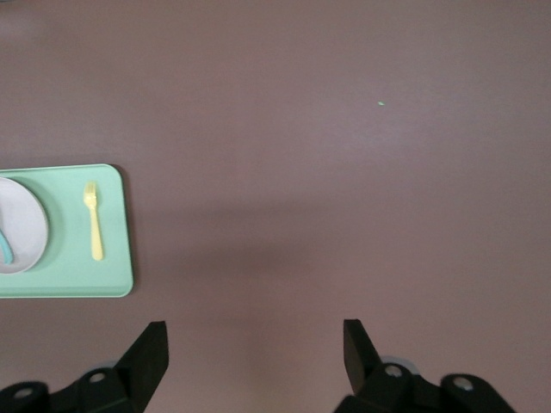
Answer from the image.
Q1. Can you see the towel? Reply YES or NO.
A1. NO

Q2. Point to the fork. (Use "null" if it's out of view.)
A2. 95,222

